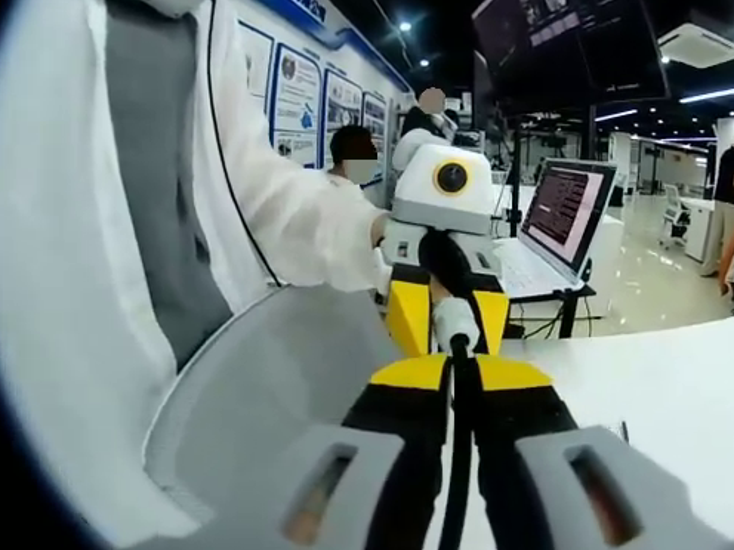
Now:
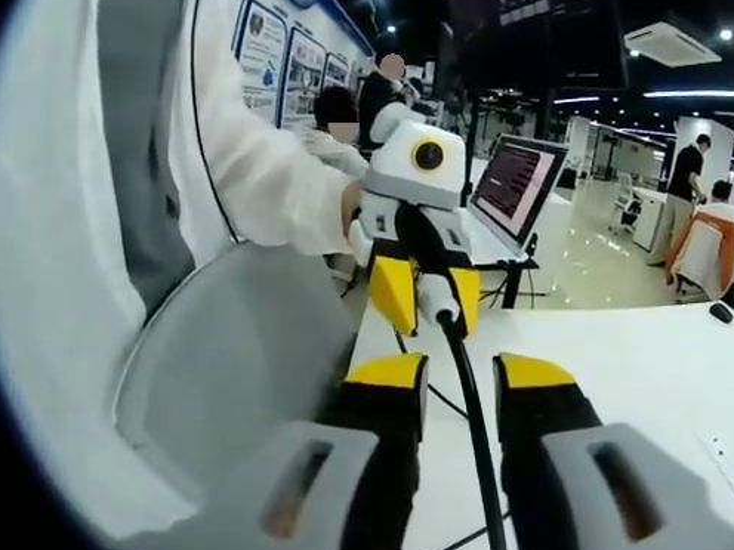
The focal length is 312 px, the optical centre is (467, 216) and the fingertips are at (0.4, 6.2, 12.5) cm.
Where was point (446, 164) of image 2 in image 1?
[471, 185]
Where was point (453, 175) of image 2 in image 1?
[479, 196]
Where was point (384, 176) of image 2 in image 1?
[407, 203]
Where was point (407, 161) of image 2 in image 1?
[430, 185]
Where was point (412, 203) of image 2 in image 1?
[439, 229]
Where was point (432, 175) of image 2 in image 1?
[457, 197]
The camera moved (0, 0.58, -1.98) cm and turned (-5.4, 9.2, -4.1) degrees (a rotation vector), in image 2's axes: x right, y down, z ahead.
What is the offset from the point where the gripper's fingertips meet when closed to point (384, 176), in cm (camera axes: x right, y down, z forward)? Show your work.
In image 1: (407, 203)
Lens distortion: too large to triangulate
Estimated depth ≈ 22.8 cm
Right of the camera ≈ -6.3 cm
Down from the camera ≈ -3.0 cm
Offset = (right, down, depth) − fingertips = (-6.3, -3.0, 22.8) − (0.4, 6.2, 12.5) = (-6.7, -9.2, 10.3) cm
If I closed now, would that point be between the fingertips? no
